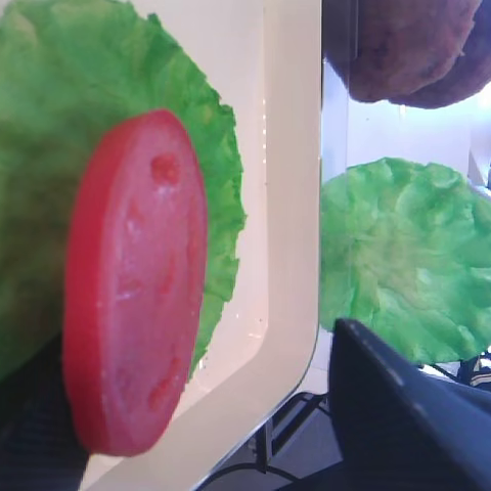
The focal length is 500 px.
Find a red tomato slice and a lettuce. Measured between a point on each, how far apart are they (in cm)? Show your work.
Red tomato slice: at (137, 240), depth ≈ 9.7 cm
Lettuce: at (423, 263), depth ≈ 27.0 cm
Offset in the image plane ≈ 12.8 cm
Depth offset = 27.0 − 9.7 = 17.3 cm
Straight-line distance = √(offset in the image plane² + depth offset²) = √(12.8² + 17.3²) = 21.5 cm
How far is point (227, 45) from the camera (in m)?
0.203
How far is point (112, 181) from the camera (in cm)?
8.9
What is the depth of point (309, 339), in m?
0.253
